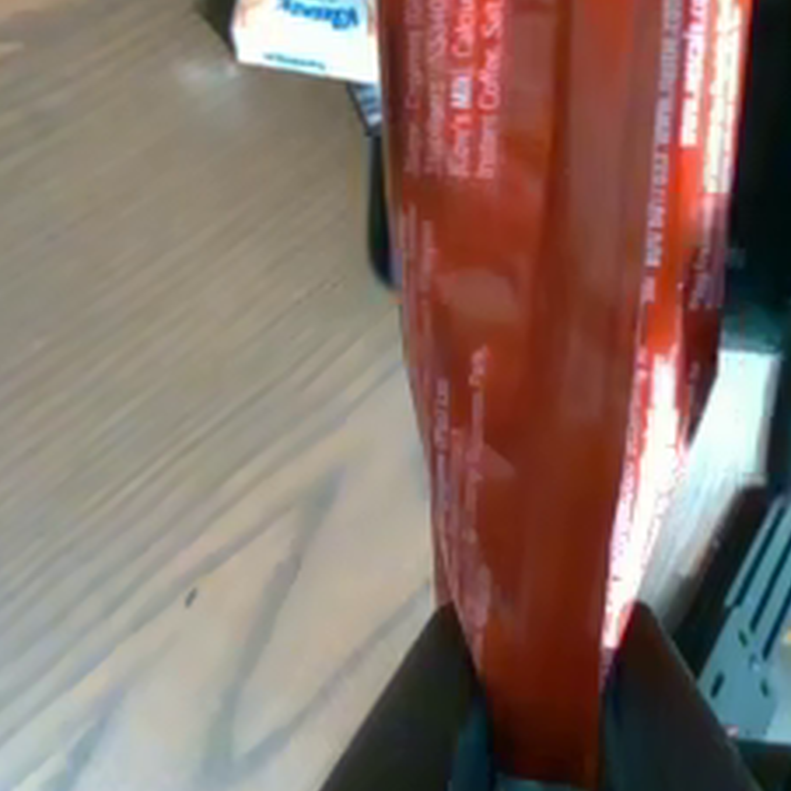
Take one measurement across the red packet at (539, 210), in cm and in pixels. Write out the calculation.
Physical span ≈ 2.2 cm
Opposite edges: (393, 210), (722, 210)
Span in the image = 722 - 393 = 329 px
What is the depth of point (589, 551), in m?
0.074
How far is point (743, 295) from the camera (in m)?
0.141
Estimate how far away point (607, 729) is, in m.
0.073
